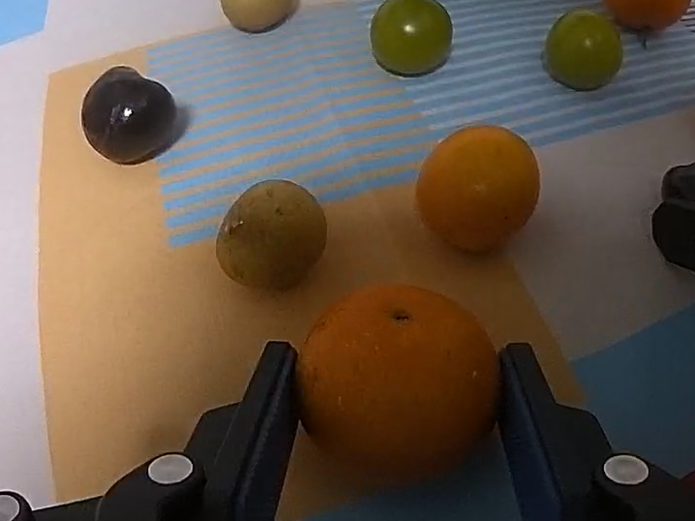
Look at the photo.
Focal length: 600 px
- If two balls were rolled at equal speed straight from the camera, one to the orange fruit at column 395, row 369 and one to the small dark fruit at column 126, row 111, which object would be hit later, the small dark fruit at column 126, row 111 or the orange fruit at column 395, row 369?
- the small dark fruit
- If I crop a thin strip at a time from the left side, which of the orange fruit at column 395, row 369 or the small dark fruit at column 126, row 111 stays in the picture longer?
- the orange fruit
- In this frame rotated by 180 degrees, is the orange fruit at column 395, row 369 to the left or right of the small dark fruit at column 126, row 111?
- left
